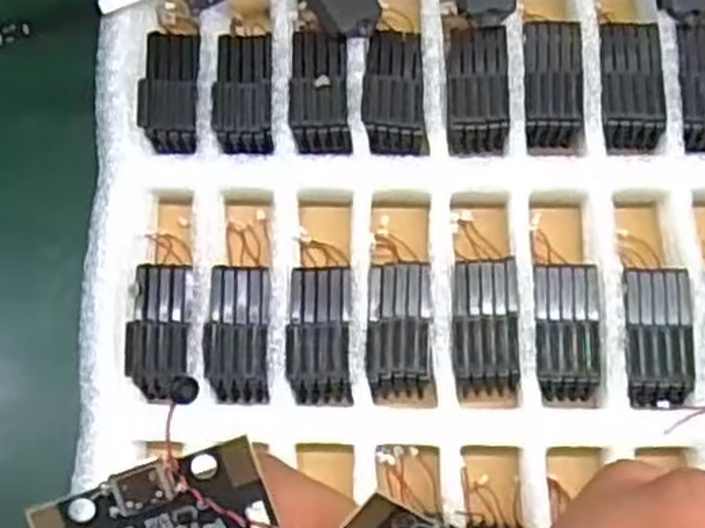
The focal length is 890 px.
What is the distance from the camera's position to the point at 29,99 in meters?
0.352

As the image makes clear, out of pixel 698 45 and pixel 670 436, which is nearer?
pixel 670 436

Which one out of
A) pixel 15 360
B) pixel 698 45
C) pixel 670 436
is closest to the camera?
pixel 670 436

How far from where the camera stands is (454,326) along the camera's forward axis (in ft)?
0.881

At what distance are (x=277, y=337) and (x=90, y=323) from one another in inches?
2.25

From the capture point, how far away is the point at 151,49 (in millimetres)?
294

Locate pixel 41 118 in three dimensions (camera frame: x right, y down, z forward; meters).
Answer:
(-0.124, -0.058, 0.351)

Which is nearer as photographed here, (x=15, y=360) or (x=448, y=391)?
(x=448, y=391)

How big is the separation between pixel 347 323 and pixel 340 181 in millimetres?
46

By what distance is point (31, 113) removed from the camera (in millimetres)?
351

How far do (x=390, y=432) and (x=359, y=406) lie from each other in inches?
0.47

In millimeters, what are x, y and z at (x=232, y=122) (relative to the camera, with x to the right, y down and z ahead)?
(-39, -46, 284)

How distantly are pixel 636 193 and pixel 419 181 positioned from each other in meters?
0.068

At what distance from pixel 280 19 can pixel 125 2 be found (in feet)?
0.172

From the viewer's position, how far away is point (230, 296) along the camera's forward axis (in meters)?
0.273

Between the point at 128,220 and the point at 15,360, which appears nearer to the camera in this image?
the point at 128,220

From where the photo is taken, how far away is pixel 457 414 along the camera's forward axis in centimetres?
26.6

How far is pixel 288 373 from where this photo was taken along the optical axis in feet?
0.873

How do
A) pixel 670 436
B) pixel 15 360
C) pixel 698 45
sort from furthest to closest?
pixel 15 360, pixel 698 45, pixel 670 436

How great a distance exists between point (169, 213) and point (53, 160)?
81 mm

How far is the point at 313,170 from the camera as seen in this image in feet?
0.925

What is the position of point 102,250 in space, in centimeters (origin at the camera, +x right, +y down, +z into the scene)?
(-7.8, -0.4, 27.4)

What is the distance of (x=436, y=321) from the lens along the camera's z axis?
0.881 ft
